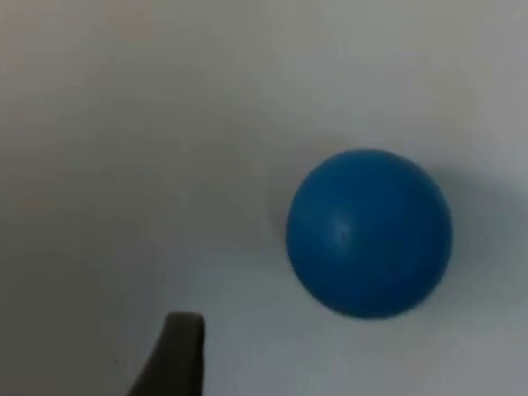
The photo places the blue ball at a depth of 0.17 meters.
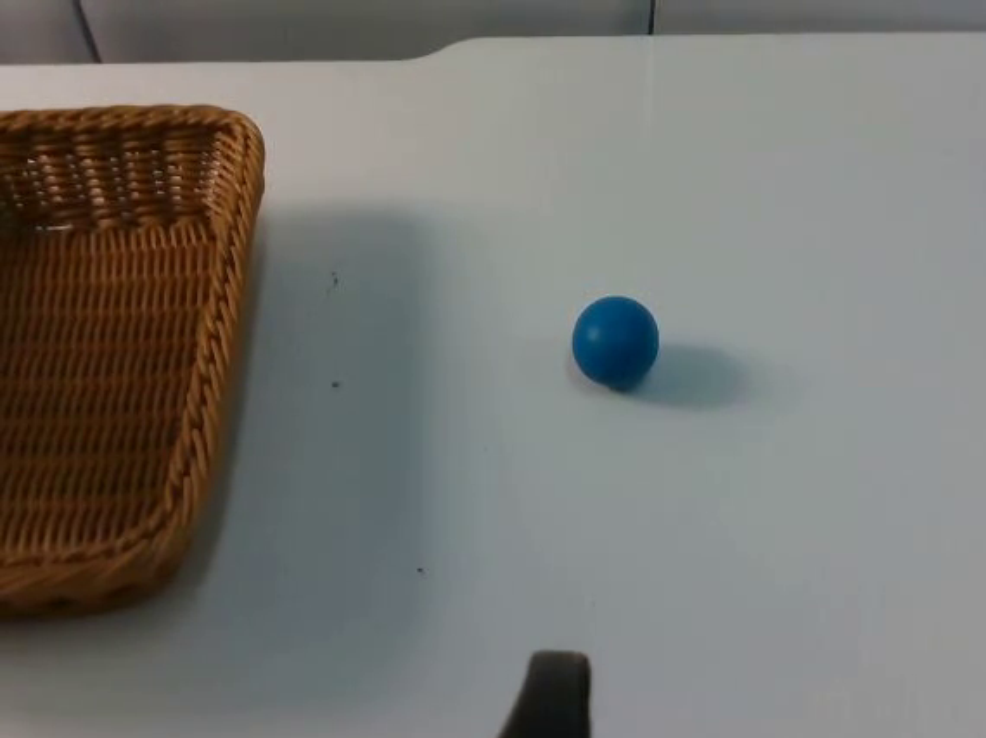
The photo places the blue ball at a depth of 0.48 meters.
